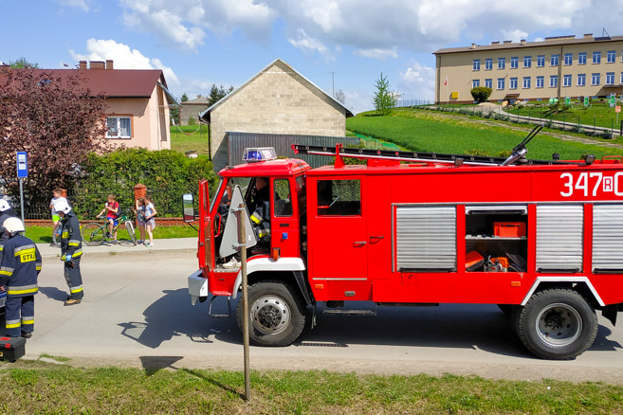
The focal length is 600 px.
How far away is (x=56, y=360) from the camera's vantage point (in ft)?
25.2

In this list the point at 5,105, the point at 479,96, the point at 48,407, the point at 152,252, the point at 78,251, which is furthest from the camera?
the point at 479,96

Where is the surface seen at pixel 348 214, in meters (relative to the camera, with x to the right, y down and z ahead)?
(0.48, 0.09, 7.79)

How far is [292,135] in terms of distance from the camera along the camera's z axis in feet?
108

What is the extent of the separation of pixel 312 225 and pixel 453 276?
6.28ft

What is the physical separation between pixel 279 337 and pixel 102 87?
2885 centimetres

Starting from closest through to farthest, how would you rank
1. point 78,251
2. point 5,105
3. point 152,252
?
point 78,251, point 152,252, point 5,105

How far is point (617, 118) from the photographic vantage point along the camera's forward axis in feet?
179

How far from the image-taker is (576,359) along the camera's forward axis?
7.67 metres

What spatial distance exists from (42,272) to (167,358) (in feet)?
25.2

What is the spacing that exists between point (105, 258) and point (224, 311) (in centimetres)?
742

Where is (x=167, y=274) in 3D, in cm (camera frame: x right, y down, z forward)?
(-332, 154, 1375)

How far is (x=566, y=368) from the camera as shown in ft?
23.9

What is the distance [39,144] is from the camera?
20.5 meters

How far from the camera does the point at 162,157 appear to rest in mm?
21294

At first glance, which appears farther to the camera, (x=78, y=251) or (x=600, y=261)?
(x=78, y=251)

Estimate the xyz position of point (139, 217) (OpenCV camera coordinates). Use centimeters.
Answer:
(-501, 29, 1749)

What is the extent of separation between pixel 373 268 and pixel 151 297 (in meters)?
5.43

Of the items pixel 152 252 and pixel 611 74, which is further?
pixel 611 74

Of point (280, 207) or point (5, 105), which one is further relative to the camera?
point (5, 105)

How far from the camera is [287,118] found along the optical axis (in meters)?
35.4

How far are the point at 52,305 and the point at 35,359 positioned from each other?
346 cm

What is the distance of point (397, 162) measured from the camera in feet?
26.8
